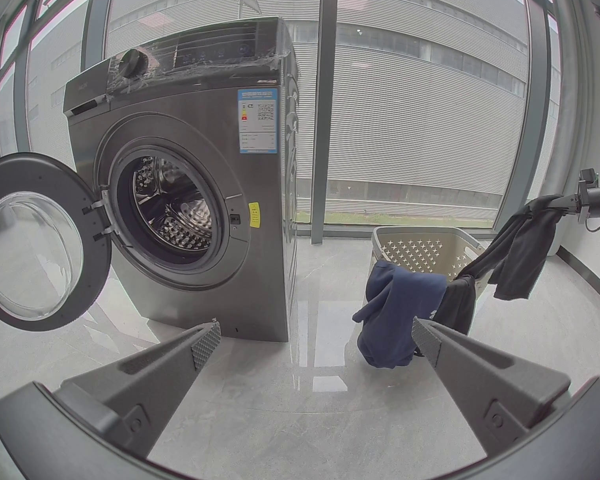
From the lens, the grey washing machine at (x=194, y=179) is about 14.6 inches away.
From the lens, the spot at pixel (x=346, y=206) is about 48.7 inches away.
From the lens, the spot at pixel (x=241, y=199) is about 15.4 inches away.
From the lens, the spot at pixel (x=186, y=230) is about 22.7 inches away.
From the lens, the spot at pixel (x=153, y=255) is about 19.8 inches away.
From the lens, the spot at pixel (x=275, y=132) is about 12.4 inches away.
